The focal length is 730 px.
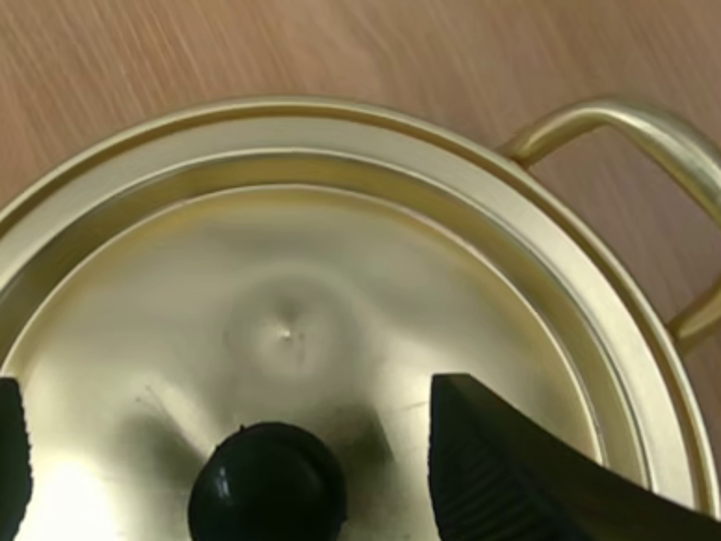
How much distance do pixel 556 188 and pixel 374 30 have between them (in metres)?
0.079

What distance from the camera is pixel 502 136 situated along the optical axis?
0.235m

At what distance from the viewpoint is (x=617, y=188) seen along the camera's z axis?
0.765 ft

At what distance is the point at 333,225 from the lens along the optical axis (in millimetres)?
164

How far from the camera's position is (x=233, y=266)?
161mm

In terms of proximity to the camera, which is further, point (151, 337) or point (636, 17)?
point (636, 17)

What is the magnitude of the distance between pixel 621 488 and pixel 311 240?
96 mm

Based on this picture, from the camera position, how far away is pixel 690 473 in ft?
0.487

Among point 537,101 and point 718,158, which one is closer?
point 718,158

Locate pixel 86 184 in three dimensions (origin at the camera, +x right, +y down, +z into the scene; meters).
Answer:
(-0.061, -0.019, 0.155)

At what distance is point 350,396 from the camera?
15.5 cm

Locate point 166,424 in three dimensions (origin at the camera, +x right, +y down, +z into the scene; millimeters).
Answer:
(-41, 33, 152)

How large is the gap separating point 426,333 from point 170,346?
0.183 feet

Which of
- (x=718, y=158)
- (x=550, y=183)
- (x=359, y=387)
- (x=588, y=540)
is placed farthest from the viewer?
(x=550, y=183)

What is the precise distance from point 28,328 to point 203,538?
6.8cm

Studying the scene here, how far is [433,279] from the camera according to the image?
16.3 cm

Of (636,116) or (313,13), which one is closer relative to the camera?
(636,116)

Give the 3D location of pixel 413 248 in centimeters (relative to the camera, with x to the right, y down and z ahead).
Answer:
(1.2, -0.5, 16.4)

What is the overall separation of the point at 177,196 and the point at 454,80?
0.114 meters

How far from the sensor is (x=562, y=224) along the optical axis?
0.154 meters

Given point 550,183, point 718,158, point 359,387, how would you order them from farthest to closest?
1. point 550,183
2. point 359,387
3. point 718,158

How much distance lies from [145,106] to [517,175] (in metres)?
0.134

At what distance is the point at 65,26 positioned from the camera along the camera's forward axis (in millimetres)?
236
